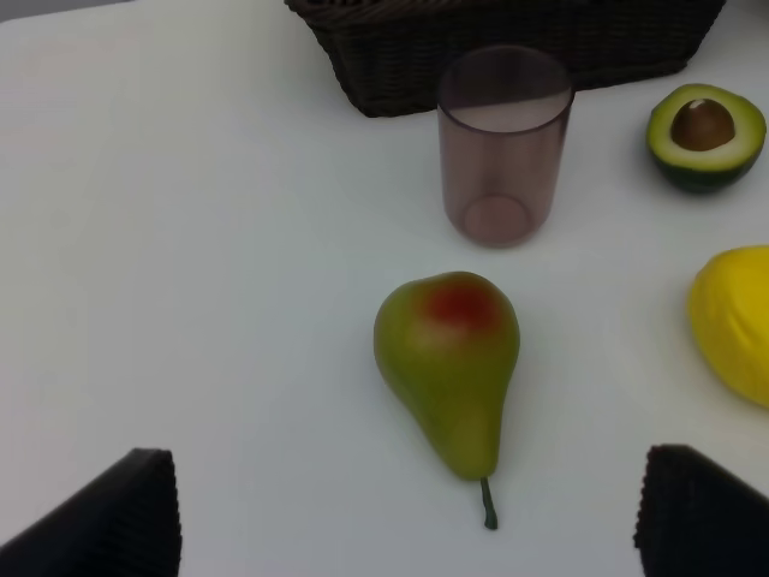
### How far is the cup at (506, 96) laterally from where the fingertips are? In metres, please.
0.060 metres right

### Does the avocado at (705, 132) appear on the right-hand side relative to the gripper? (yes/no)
Yes

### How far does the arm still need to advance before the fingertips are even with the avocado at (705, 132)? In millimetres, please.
316 millimetres

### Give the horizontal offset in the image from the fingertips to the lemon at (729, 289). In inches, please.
6.3 inches right

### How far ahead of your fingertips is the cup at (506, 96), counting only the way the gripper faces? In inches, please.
11.8 inches

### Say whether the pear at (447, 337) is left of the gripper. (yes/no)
No

